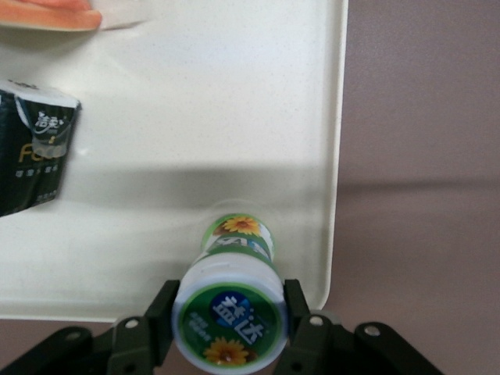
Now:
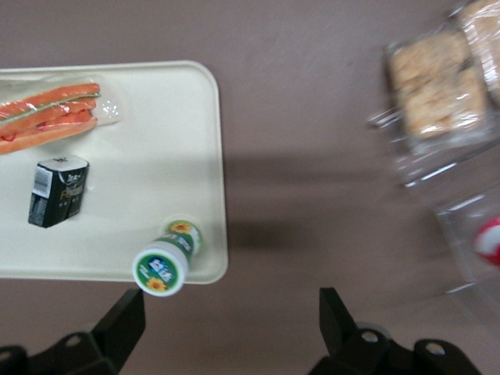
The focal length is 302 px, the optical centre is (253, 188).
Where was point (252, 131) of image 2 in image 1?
[398, 47]
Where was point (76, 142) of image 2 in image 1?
[58, 62]
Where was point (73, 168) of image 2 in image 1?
[50, 102]
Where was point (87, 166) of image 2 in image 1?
[77, 107]
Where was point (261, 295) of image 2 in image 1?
hidden
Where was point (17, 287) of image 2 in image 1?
out of view
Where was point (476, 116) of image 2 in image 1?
out of view
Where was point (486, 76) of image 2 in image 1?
out of view
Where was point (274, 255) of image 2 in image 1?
[408, 279]
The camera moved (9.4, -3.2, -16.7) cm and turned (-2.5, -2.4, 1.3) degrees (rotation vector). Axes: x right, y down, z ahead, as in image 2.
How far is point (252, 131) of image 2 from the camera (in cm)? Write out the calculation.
Same point in image 1: (398, 47)
Lens distortion: small
Corrected for the turn = (398, 47) rotated by (2.5, 2.4, -1.3) degrees = (414, 24)
Disparity in x = 414 - 252 = 162 px
Pixels from centre = 414 - 253 = 161 px
Depth = (focal length × move right - pixels from centre × move ahead) / disparity = (302 × 9.4 - 161 × (-16.7)) / 162 = (2838.8 - (-2688.7)) / 162 = 5527.5 / 162 = 34.1 cm
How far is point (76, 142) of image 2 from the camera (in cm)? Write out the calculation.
Same point in image 1: (58, 62)
Lens distortion: small
Corrected for the turn = (58, 62) rotated by (2.5, 2.4, -1.3) degrees = (69, 54)
Disparity in y = 54 - 142 = -88 px
Pixels from centre = 54 - 188 = -134 px
Depth = (focal length × move down - pixels from centre × move ahead) / disparity = (302 × (-3.2) - (-134) × (-16.7)) / (-88) = (-966.4 - 2237.8) / (-88) = -3204.2 / (-88) = 36.4 cm
